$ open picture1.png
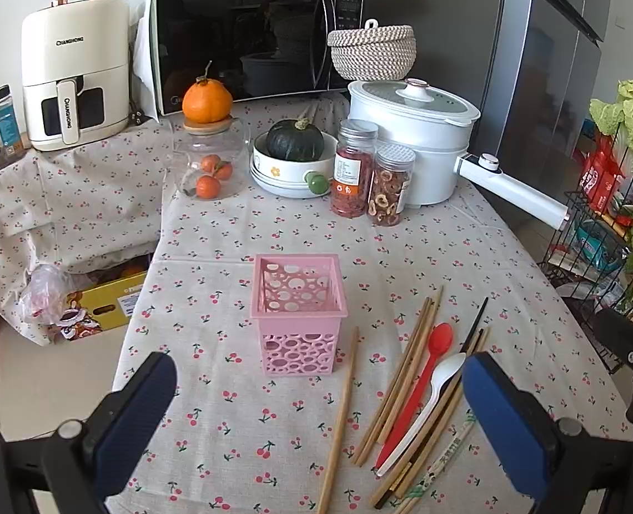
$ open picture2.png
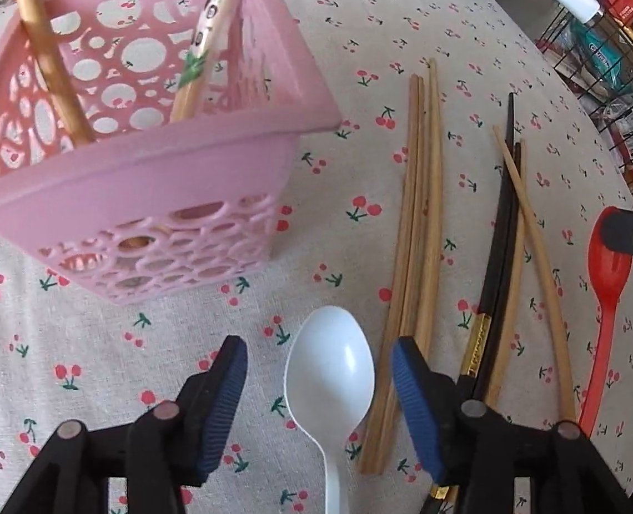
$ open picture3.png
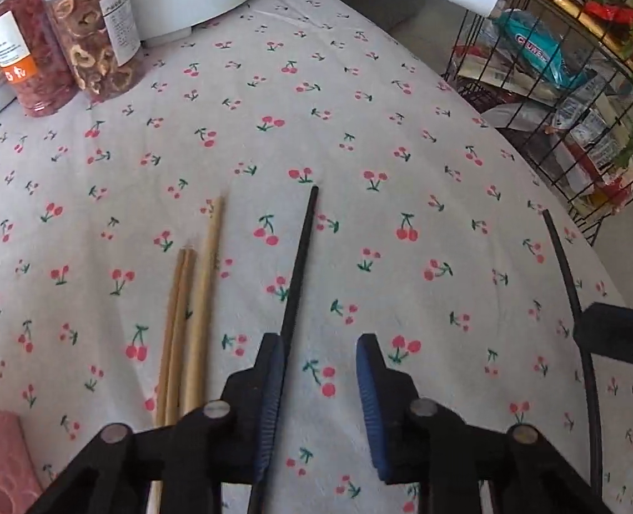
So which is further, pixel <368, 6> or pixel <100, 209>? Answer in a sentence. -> Between pixel <100, 209> and pixel <368, 6>, the one that lies farther from the camera is pixel <368, 6>.
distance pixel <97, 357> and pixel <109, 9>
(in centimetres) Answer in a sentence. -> Pixel <109, 9> lies at a distance from pixel <97, 357> of about 20.8 cm.
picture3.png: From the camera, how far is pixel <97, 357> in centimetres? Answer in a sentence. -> Relative to the camera, pixel <97, 357> sits at a depth of 13.6 cm.
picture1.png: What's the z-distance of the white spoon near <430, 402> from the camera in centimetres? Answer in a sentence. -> The camera is separated from the white spoon near <430, 402> by 29.9 cm.
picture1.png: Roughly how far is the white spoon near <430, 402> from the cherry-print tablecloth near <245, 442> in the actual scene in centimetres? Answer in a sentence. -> The distance separating the white spoon near <430, 402> and the cherry-print tablecloth near <245, 442> is roughly 17.9 cm.
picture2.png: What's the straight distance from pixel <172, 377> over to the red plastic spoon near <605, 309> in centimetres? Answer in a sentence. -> The red plastic spoon near <605, 309> lies at a distance from pixel <172, 377> of about 20.3 cm.
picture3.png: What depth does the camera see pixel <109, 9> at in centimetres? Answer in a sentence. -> Judging by eye, pixel <109, 9> is 14.4 cm from the camera.
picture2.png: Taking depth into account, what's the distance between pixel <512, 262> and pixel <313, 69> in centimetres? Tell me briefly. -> Going straight from pixel <512, 262> to pixel <313, 69> covers 16.3 cm.
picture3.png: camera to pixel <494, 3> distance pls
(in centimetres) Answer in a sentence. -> Judging by eye, pixel <494, 3> is 16.8 cm from the camera.
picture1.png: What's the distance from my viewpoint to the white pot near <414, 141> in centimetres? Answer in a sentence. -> The distance between the lens and the white pot near <414, 141> is 48.5 cm.
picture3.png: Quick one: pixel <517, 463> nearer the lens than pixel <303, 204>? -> Yes
